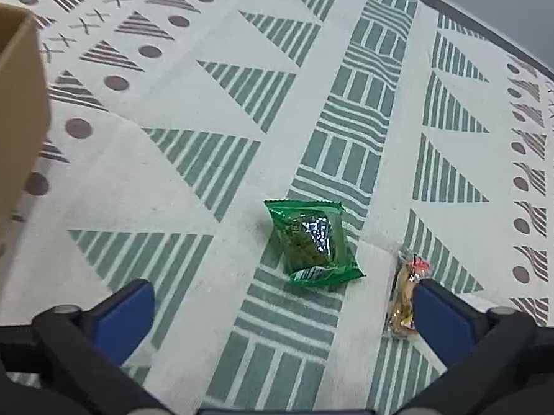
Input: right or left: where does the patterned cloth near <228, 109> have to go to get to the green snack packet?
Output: right
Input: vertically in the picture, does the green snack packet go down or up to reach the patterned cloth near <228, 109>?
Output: up
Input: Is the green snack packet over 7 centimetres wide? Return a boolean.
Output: false
